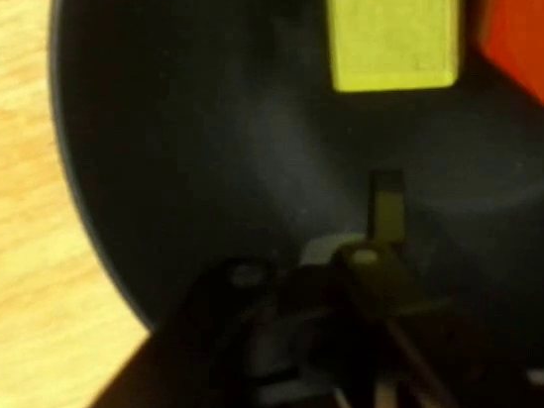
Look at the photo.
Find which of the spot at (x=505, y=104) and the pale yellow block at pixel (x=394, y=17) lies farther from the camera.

spot at (x=505, y=104)

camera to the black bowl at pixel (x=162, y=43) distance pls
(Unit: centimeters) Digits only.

17.0

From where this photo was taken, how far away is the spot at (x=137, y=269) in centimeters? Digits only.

16.5

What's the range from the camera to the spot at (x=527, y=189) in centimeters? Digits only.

19.9

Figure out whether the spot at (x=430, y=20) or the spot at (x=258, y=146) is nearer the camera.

spot at (x=430, y=20)

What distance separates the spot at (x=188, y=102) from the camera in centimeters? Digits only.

18.2

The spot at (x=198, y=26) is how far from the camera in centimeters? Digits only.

17.7

